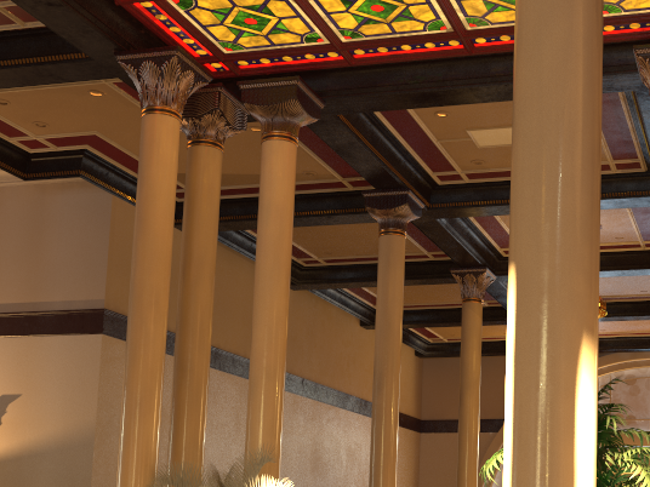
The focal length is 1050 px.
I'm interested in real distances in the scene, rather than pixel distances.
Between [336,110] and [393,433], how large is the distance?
4231mm

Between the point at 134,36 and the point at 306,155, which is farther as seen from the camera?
the point at 306,155

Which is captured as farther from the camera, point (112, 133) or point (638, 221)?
point (638, 221)

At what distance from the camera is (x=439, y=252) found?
1808cm

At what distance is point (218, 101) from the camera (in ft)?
37.1

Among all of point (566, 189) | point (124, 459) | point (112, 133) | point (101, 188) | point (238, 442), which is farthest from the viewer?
point (238, 442)

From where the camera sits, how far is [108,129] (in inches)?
538

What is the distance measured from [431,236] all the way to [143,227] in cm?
659

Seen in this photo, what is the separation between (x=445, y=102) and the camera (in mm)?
11307

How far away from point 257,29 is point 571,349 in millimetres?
7573

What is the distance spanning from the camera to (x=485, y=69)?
35.5ft

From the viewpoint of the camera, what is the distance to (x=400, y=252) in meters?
14.1

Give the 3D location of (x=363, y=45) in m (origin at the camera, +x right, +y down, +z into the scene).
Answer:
(0.37, -1.90, 10.80)

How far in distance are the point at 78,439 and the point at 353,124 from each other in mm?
5609

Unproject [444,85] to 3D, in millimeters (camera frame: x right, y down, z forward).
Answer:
(1196, -1589, 11002)

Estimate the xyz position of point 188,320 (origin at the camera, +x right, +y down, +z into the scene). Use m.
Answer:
(-1.33, 0.79, 10.94)

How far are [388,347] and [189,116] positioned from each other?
407 cm

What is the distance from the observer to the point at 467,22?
403 inches

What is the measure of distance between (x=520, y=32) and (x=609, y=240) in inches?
520

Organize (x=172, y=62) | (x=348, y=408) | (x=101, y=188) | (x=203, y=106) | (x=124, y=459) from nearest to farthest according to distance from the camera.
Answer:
(x=124, y=459) → (x=172, y=62) → (x=203, y=106) → (x=101, y=188) → (x=348, y=408)

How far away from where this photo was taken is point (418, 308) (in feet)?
73.7

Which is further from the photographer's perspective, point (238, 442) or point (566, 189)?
point (238, 442)

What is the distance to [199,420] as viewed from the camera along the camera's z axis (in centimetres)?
1071
